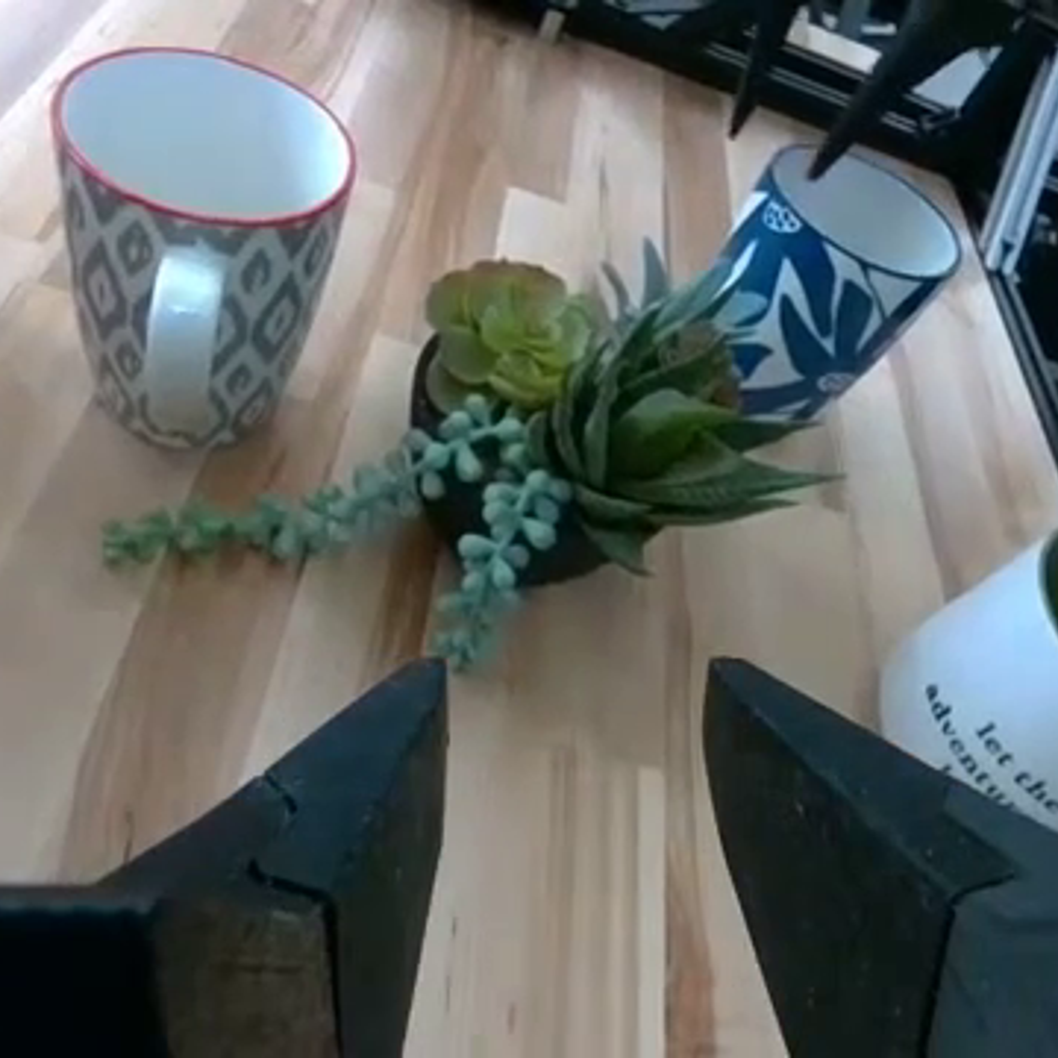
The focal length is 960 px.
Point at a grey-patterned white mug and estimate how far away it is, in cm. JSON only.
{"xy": [207, 157], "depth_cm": 30.7}
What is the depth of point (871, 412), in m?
0.476
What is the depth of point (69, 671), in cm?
27.4
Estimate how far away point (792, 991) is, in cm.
8.3
